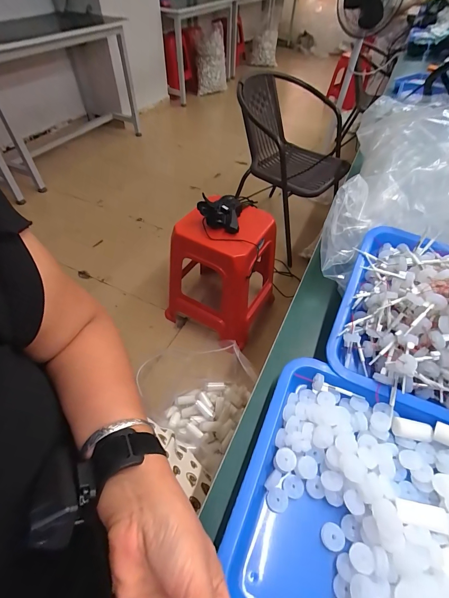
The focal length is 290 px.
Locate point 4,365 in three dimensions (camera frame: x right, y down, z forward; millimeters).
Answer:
(-189, 57, 252)

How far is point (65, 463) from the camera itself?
243 millimetres

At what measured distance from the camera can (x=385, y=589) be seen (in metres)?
0.244

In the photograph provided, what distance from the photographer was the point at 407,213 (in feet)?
1.481

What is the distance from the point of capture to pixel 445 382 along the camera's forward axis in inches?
13.23

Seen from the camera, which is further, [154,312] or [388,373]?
[154,312]

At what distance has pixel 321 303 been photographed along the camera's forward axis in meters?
0.477

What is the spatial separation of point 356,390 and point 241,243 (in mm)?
693

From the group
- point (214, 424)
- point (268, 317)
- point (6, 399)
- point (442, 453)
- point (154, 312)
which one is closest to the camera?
point (6, 399)

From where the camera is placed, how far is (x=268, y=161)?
1593mm

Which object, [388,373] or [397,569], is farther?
[388,373]

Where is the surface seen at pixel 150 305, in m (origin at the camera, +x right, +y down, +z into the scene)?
(-0.353, 0.029, 1.398)

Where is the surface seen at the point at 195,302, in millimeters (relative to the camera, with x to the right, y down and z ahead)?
(-116, 14, 1179)

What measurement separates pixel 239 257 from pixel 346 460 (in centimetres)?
72.3

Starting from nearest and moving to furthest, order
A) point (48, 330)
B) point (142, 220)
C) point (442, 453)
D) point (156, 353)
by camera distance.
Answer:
point (48, 330) < point (442, 453) < point (156, 353) < point (142, 220)

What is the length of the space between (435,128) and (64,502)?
74.0 centimetres

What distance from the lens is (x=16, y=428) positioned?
25.5 cm

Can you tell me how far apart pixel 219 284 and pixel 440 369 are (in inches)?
47.67

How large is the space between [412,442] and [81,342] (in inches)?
14.89

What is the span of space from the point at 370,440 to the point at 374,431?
1.2 centimetres

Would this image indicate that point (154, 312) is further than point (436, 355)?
Yes

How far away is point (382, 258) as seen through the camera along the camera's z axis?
432 mm

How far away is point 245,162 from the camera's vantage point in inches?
97.52
